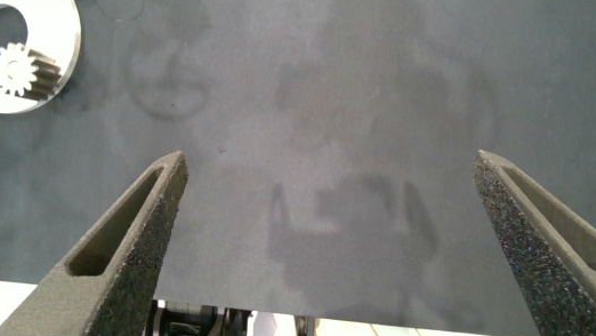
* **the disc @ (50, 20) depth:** 12.5 inches
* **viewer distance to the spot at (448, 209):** 11.4 inches
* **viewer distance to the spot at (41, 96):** 12.5 inches
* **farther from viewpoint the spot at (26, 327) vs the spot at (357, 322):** the spot at (357, 322)
